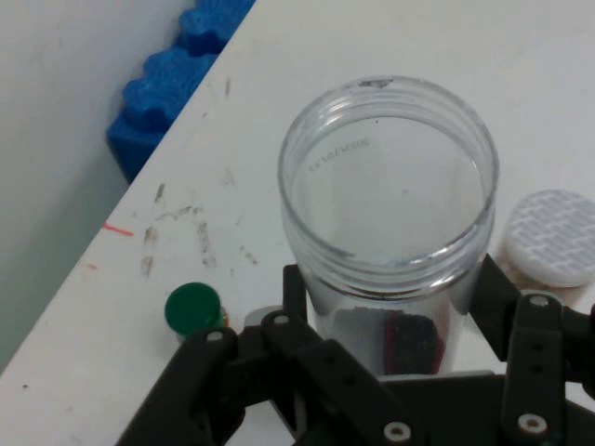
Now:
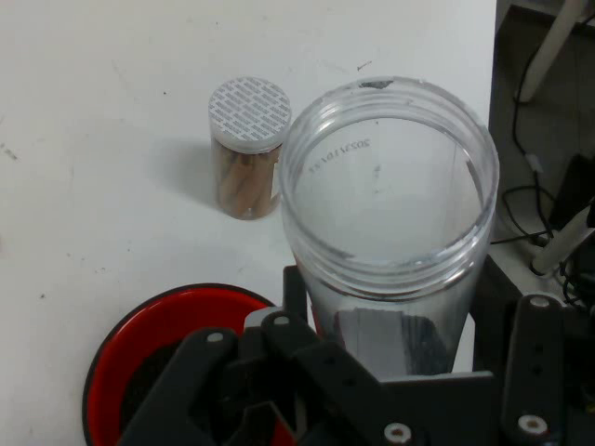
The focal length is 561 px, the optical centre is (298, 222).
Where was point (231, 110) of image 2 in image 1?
[537, 232]
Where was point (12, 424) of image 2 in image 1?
out of view
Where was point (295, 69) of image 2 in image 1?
[553, 161]
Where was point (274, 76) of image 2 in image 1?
[529, 170]
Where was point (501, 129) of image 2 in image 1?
out of view
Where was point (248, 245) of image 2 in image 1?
hidden
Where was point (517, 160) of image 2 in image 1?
out of view
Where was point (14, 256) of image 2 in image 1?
hidden
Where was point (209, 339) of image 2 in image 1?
on the gripper
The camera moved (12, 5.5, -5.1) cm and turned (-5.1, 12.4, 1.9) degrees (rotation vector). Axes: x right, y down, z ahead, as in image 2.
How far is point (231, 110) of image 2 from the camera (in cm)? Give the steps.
In image 1: (537, 232)
Lens distortion: small
Corrected for the turn = (537, 232) rotated by (5.1, -12.4, -1.9) degrees = (404, 177)
Disparity in x = 404 - 231 = 173 px
Pixels from centre = 404 - 298 = 106 px
Depth = (focal length · move right - pixels from centre · move ahead) / disparity = (561 · 12 - 106 · (-5.1)) / 173 = (6732 - (-540.6)) / 173 = 7272.6 / 173 = 42.0 cm
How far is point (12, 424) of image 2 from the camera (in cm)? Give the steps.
In image 1: out of view, so can't triangulate
Depth ≈ 41.4 cm
